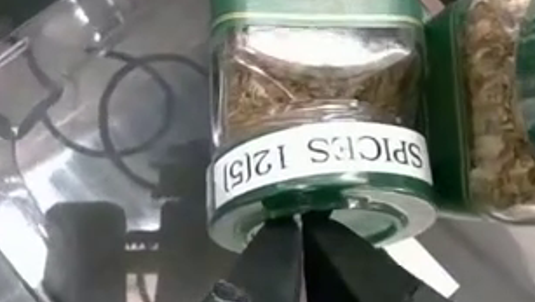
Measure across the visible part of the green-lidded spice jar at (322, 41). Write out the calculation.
Physical size: about 3.9 cm
Edges: (213, 41), (422, 41)
Size in pixels = 422 - 213 = 209 px
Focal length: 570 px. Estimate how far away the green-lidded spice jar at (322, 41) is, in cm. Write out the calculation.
Depth = focal length * physical size / size in pixels = 570 * 3.9 / 209 = 10.6 cm
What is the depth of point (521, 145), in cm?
9.2
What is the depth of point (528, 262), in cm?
17.8
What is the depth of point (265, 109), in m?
0.102
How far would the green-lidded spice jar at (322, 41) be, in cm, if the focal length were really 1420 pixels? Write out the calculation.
Depth = focal length * physical size / size in pixels = 1420 * 3.9 / 209 = 26.5 cm
